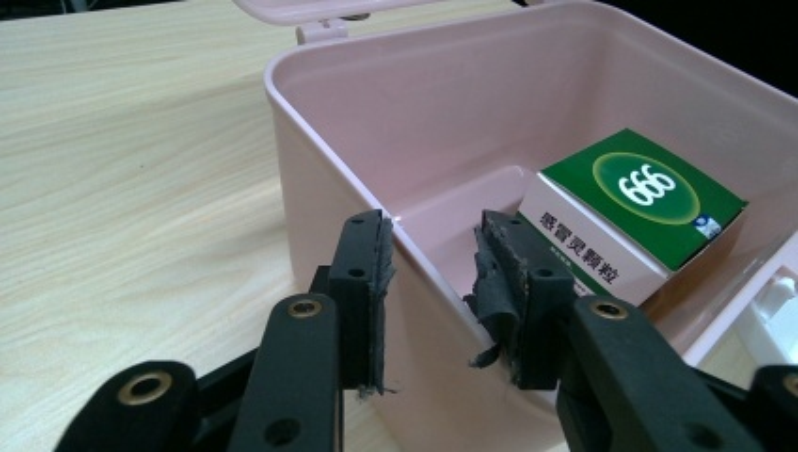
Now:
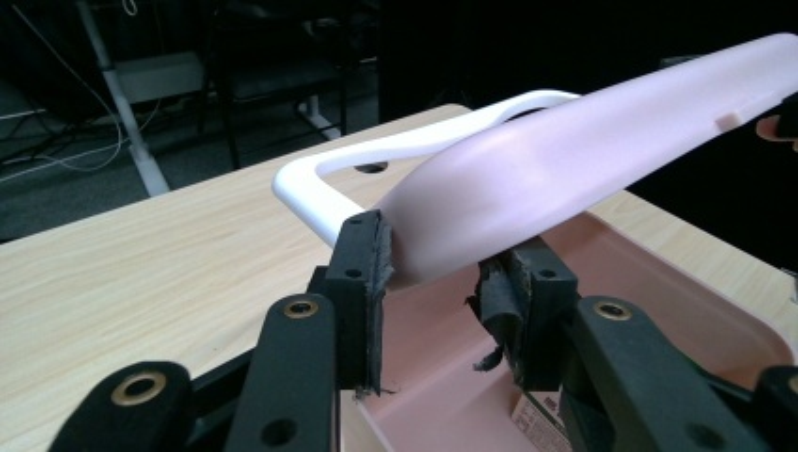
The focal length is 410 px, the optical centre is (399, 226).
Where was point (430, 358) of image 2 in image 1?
[405, 186]
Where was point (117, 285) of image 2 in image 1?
[19, 93]
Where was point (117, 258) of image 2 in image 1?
[22, 67]
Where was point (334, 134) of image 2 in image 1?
hidden
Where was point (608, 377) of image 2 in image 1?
on the gripper
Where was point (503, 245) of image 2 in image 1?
moved
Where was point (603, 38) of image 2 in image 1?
out of view
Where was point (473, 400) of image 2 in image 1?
[453, 238]
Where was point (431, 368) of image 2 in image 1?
[407, 200]
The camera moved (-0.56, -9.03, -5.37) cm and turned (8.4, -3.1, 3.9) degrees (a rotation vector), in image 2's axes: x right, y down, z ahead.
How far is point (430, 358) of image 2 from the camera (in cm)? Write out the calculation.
Same point in image 1: (405, 186)
Lens distortion: small
Without the rotation = (405, 186) rotated by (-8.4, 3.1, -3.9) degrees = (427, 245)
Parallax in y = 245 − 358 = -113 px
Pixels from centre = 245 − 226 = 19 px
Depth = (focal length × move down − pixels from centre × move ahead) ÷ parallax = (410 × (-9.03) − 19 × (-5.37)) ÷ (-113) = (-3702.3 − (-102.03)) ÷ (-113) = -3600.27 ÷ (-113) = 31.9 cm
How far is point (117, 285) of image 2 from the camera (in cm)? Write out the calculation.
Same point in image 1: (19, 93)
Lens distortion: small
Without the rotation = (19, 93) rotated by (-8.4, 3.1, -3.9) degrees = (63, 184)
Parallax in y = 184 − 285 = -101 px
Pixels from centre = 184 − 226 = -42 px
Depth = (focal length × move down − pixels from centre × move ahead) ÷ parallax = (410 × (-9.03) − (-42) × (-5.37)) ÷ (-101) = (-3702.3 − 225.54) ÷ (-101) = -3927.84 ÷ (-101) = 38.9 cm
